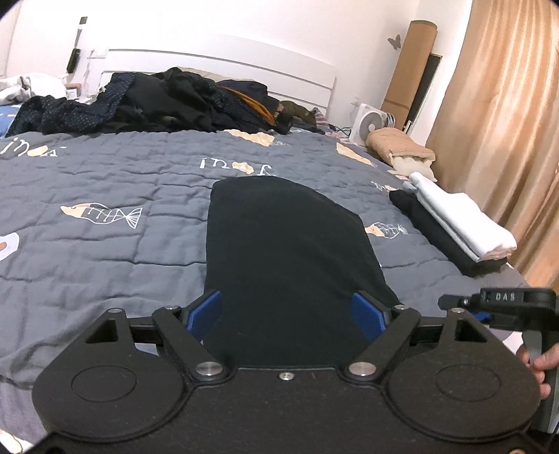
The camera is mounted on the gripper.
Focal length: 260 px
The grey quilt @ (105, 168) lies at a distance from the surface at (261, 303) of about 42 cm.
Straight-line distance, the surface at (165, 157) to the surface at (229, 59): 136 cm.
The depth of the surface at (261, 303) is 25 cm.
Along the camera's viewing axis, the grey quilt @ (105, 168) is 42 cm out.
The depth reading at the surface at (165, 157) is 54 cm.
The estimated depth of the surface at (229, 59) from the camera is 147 cm.
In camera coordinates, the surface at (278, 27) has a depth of 146 cm.
